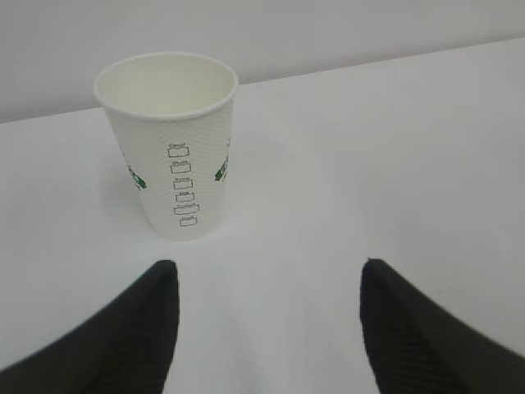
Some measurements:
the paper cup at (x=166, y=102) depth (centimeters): 30.2
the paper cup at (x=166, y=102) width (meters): 0.073
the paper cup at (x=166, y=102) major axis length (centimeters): 12.5
